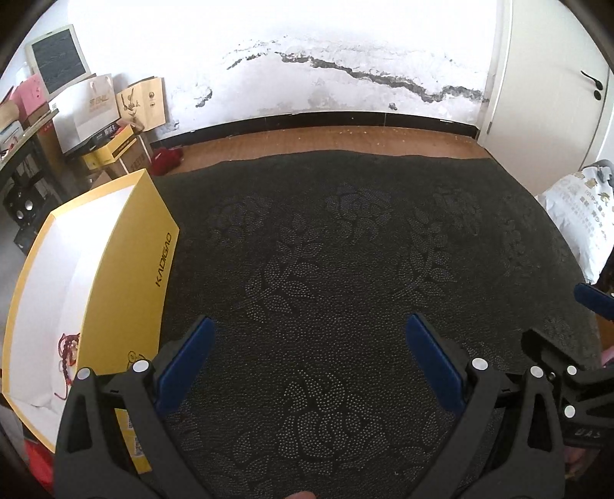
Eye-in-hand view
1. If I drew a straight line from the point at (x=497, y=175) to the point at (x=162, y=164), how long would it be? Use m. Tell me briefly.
The real-world distance between the point at (x=497, y=175) and the point at (x=162, y=164) is approximately 1.569 m.
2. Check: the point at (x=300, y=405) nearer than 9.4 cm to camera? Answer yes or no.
no
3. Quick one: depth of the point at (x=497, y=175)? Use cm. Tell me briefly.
The point at (x=497, y=175) appears at a camera distance of 35.8 cm.
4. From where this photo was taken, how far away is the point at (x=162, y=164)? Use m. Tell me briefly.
The z-distance from the camera to the point at (x=162, y=164) is 1.175 m.
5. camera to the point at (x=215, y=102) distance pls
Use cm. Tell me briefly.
Along the camera's viewing axis, the point at (x=215, y=102) is 120.6 cm out.
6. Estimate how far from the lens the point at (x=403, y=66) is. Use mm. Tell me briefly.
Seen from the camera, the point at (x=403, y=66) lies at a depth of 1052 mm.
